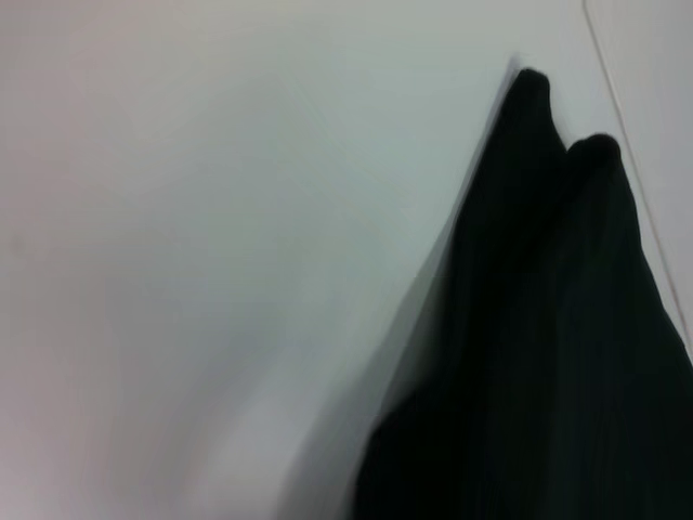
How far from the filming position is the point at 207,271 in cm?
15.1

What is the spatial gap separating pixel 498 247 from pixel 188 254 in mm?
133

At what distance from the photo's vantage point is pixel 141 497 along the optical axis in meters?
0.14

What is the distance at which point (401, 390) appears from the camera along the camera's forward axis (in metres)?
0.21

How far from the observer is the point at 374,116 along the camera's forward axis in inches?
7.75

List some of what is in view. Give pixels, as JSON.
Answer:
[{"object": "shirt", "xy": [564, 348]}]

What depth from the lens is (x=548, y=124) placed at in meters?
0.27

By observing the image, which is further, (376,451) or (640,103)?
(640,103)

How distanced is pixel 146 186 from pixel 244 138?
1.17 inches

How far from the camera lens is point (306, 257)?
0.18 metres

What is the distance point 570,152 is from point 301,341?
0.17 m

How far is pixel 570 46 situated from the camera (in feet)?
0.99

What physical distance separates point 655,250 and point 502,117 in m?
0.20

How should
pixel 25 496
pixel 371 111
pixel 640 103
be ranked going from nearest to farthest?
pixel 25 496
pixel 371 111
pixel 640 103

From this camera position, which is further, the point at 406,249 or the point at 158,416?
the point at 406,249

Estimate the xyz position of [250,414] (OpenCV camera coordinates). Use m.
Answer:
(-0.022, 0.037, 0.162)

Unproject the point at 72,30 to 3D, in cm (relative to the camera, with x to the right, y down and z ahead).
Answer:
(-5.1, -4.4, 12.7)

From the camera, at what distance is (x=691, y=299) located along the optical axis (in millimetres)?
468
